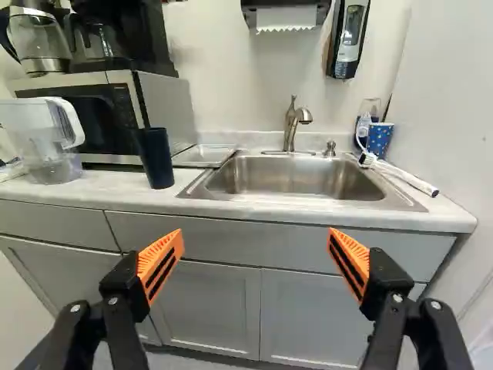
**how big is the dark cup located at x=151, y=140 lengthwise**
~15.6 cm

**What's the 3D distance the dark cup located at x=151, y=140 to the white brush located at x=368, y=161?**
~66.1 cm

